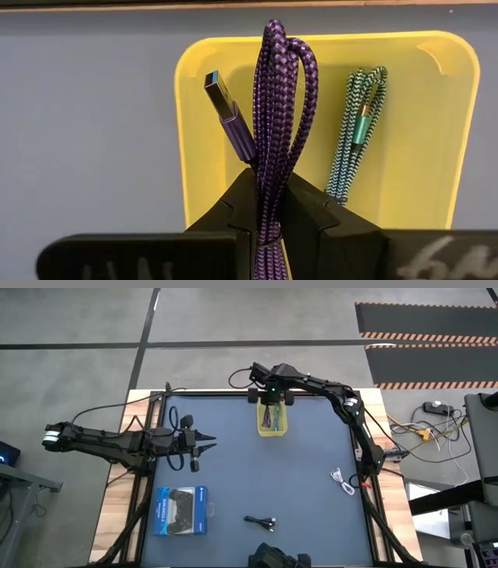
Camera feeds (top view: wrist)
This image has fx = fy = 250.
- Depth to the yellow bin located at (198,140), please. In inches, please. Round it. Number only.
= 6
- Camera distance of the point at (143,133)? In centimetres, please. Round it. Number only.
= 20
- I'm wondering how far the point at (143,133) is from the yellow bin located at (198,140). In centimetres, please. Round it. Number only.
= 8
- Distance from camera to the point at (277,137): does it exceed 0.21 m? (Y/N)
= N
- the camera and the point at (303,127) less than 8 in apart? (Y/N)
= Y
